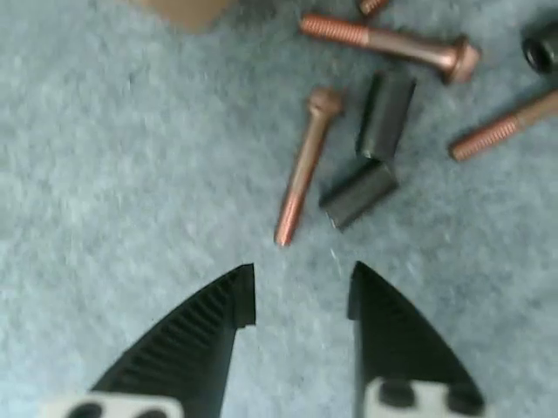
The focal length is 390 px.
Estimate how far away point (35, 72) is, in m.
0.186
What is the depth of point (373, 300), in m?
0.109
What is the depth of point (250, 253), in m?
0.201
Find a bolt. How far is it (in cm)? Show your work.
Location: (302, 170)
Opposite edges: (274, 237), (331, 89)
Apparent size = √((331 − 274)² + (237 − 89)²) = 159 px
Physical size ≈ 7.4 cm
Distance = focal length × physical size ÷ apparent size = 390 × 7.4 ÷ 159 = 18.2 cm
